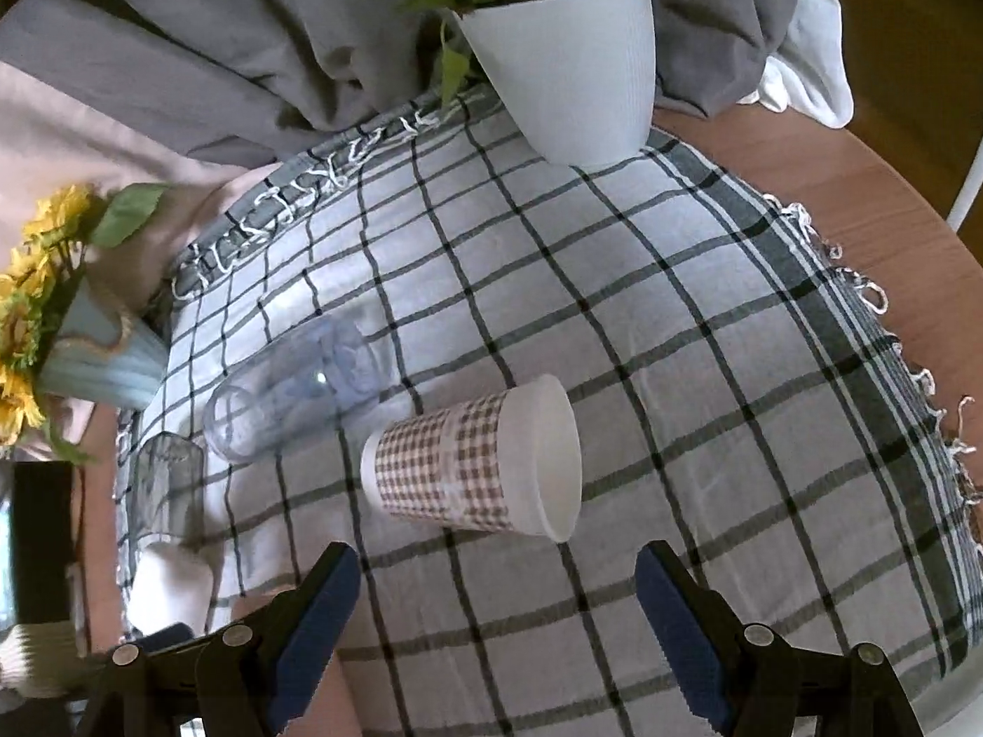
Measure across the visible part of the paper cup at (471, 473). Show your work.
Physical size ≈ 5.6 cm
Edge pixels: (464, 528), (483, 398)
Size in pixels = sqrt((483 - 464)^2 + (528 - 398)^2) = 131 px
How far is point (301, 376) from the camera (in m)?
0.235
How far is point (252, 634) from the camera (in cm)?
7.0
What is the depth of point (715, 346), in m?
0.212
